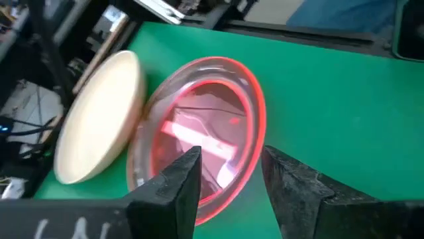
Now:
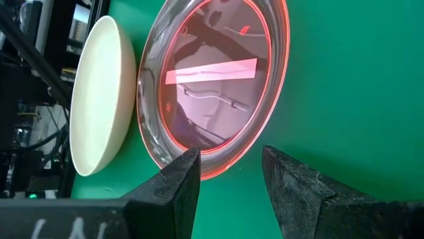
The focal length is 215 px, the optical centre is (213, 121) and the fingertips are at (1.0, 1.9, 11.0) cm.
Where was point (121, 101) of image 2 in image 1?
[122, 132]
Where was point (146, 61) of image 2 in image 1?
[151, 112]
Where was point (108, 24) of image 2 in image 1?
[130, 58]
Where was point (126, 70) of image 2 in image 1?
[135, 105]
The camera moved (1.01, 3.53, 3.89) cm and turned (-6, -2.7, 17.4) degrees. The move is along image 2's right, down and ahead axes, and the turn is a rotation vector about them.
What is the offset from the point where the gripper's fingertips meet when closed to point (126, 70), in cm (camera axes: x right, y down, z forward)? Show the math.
Match in image 1: (135, 105)
Lens distortion: small
Without the rotation = (135, 105) rotated by (6, 2.7, -17.4) degrees = (141, 105)
Disparity in y = 105 - 70 = 35 px
Pixels from centre = 105 - 121 = -16 px
Depth = (focal length * move down - pixels from centre * move ahead) / disparity = (215 * 3.53 - (-16) * 3.89) / 35 = (758.95 - (-62.24)) / 35 = 821.19 / 35 = 23.5 cm
Right of the camera ≈ -9.6 cm
Down from the camera ≈ -5.7 cm
Offset = (right, down, depth) - fingertips = (-9.6, -5.7, 23.5) - (1.0, 1.9, 11.0) = (-10.6, -7.6, 12.5) cm
Would closing now pinch that exact spot? no
